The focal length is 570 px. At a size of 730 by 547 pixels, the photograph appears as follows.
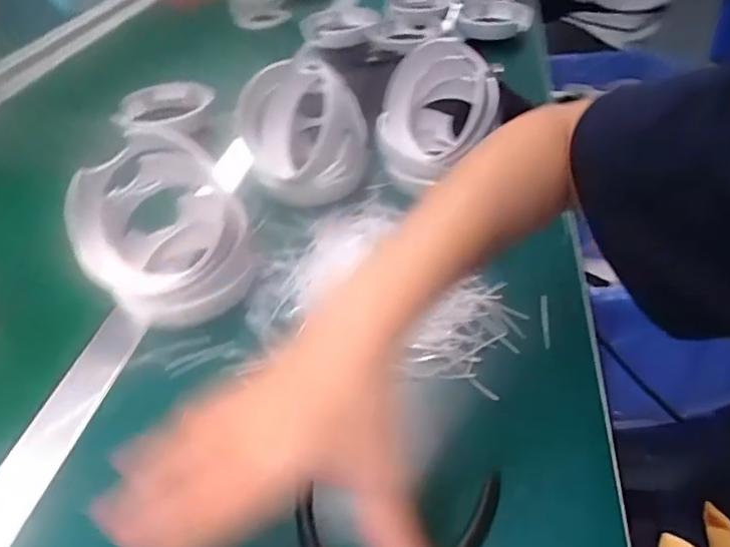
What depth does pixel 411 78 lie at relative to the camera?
0.597 m

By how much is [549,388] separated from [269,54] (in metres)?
0.990

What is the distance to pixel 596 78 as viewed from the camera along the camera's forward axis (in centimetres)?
128.9

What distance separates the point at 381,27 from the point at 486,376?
69.0 centimetres

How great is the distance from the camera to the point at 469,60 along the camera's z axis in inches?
22.34

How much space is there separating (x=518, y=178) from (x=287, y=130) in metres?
0.405

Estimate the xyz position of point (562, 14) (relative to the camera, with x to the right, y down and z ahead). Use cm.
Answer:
(46.7, -61.5, 132.8)

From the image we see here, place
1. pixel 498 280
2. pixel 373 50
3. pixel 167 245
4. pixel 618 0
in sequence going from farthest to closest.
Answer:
1. pixel 618 0
2. pixel 373 50
3. pixel 167 245
4. pixel 498 280

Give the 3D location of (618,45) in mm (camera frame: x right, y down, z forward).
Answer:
(569, -512, 1253)

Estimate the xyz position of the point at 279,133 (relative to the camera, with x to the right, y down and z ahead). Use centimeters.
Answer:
(-10.0, -16.4, 67.0)

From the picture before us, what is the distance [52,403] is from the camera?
434 millimetres

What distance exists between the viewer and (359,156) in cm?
59.3

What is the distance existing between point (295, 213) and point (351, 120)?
0.130 m

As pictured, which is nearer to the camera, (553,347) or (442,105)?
(553,347)

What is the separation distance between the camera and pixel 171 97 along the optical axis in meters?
0.756

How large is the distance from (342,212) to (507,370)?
0.773ft

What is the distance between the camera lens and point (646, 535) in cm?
36.1

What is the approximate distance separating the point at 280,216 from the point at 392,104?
183mm

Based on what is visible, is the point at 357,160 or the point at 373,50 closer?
the point at 357,160

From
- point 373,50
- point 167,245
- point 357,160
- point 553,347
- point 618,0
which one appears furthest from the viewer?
point 618,0

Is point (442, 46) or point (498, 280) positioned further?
point (442, 46)

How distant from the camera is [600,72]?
1.281 meters

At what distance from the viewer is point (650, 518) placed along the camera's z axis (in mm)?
363
